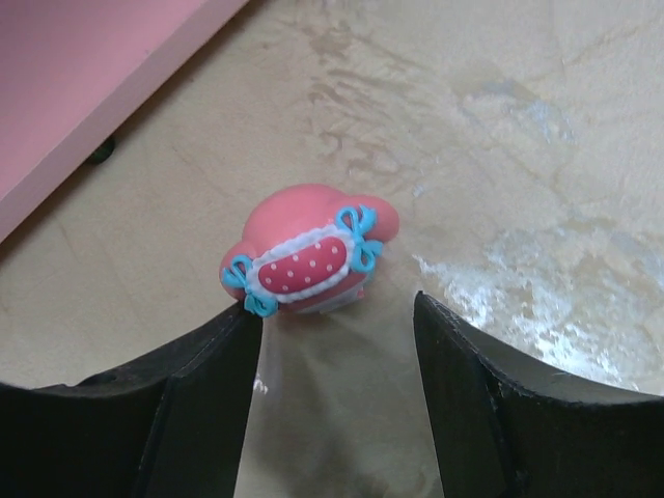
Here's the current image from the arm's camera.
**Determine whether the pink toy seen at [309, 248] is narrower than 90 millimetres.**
yes

